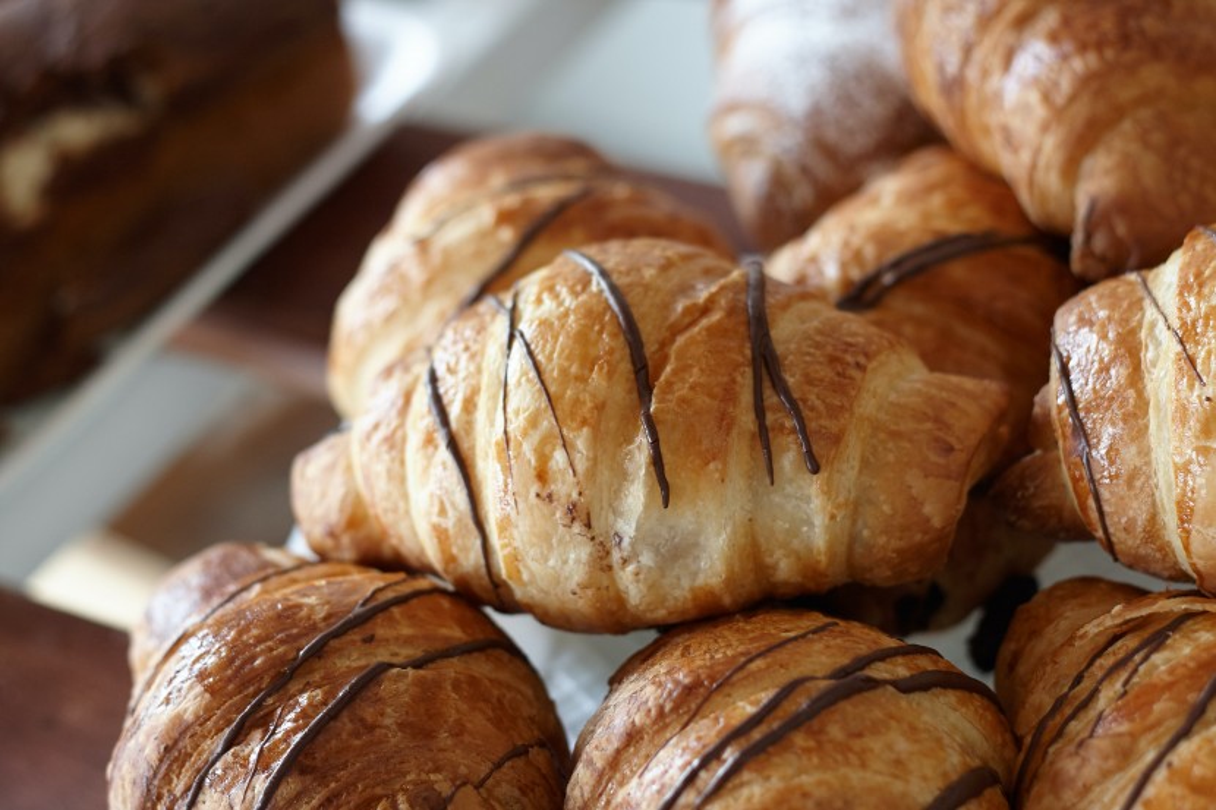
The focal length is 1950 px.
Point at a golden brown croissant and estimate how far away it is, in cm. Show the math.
Pixel: (651, 444)
Edges: (299, 462), (991, 432)
Size in pixels = √((991 - 299)² + (462 - 432)²) = 693 px
Physical size ≈ 12.5 cm
Distance from the camera = focal length · physical size / size in pixels = 1950 · 12.5 / 693 = 35.2 cm
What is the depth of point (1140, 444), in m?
0.33
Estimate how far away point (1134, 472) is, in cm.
33.4
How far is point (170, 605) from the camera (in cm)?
40.2
